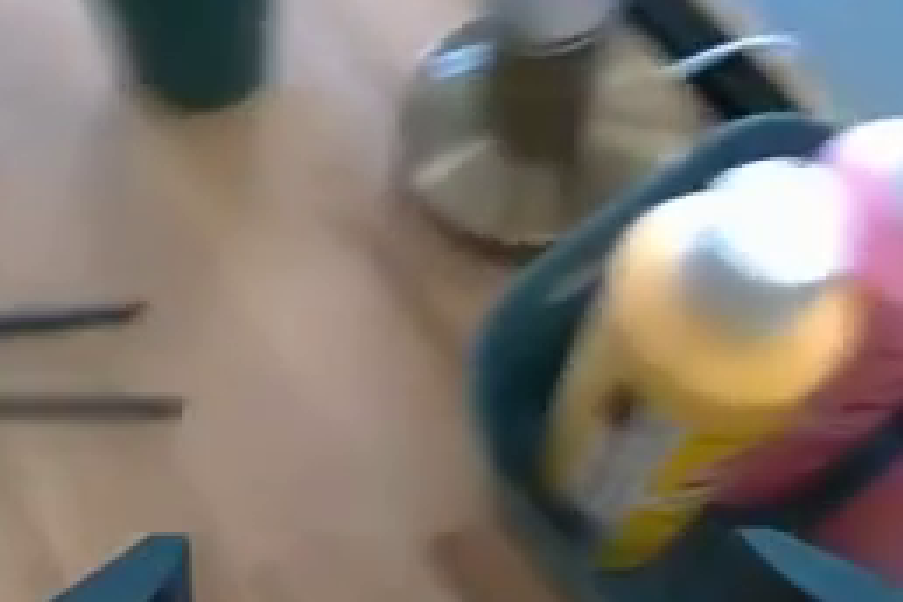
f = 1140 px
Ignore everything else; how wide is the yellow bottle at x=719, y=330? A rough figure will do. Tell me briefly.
My estimate is 0.05 meters.

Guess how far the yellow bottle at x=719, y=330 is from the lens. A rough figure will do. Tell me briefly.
I'd estimate 0.22 meters.

